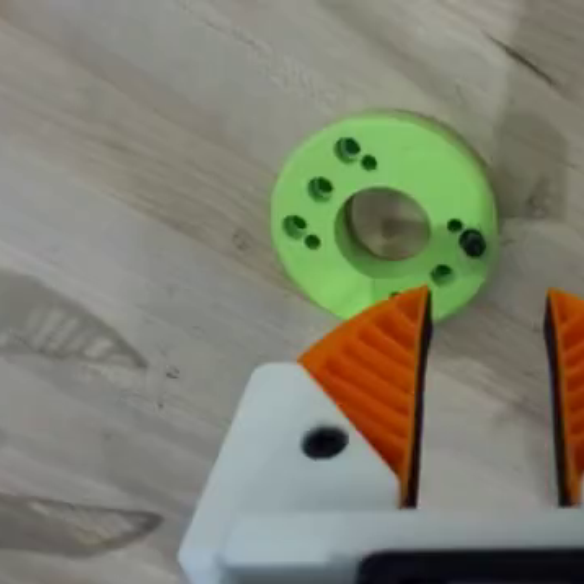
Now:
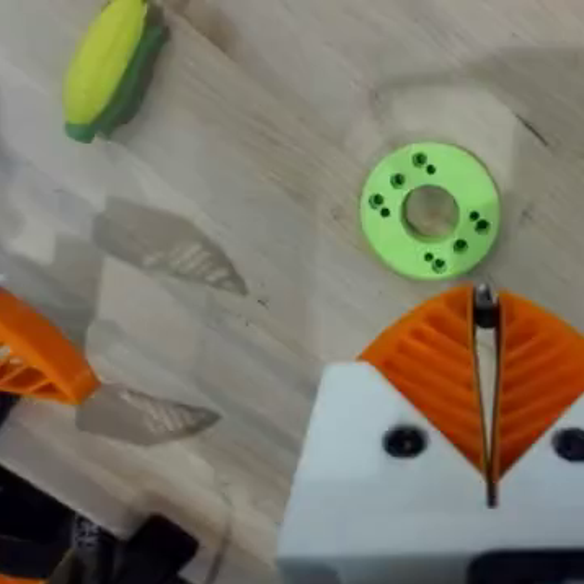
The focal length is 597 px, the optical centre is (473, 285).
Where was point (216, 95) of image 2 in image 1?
[8, 86]
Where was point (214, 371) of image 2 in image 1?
[137, 467]
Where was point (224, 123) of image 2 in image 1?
[35, 128]
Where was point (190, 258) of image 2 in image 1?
[54, 330]
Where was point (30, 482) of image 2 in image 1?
out of view
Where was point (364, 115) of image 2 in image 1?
[243, 80]
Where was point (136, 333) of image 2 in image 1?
[21, 433]
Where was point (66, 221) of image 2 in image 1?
out of view
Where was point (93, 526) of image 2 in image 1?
out of view
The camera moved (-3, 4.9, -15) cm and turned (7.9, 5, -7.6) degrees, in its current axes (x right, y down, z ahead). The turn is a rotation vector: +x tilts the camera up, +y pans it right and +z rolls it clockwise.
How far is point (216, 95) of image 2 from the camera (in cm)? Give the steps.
In image 1: (8, 86)
Lens distortion: small
With the camera's turn undone = (8, 86) rotated by (-7.9, -5, 7.6) degrees = (-31, 99)
Disparity in x = -31 - 216 = -247 px
Pixels from centre = -31 - 473 = -504 px
Depth = (focal length * move right - pixels from centre * move ahead) / disparity = (597 * (-3) - (-504) * (-15)) / (-247) = (-1791 - 7560) / (-247) = -9351 / (-247) = 37.9 cm
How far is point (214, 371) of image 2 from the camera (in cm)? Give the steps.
In image 1: (137, 467)
Lens distortion: small
With the camera's turn undone = (137, 467) rotated by (-7.9, -5, 7.6) degrees = (15, 519)
Disparity in x = 15 - 214 = -199 px
Pixels from centre = 15 - 473 = -458 px
Depth = (focal length * move right - pixels from centre * move ahead) / disparity = (597 * (-3) - (-458) * (-15)) / (-199) = (-1791 - 6870) / (-199) = -8661 / (-199) = 43.5 cm
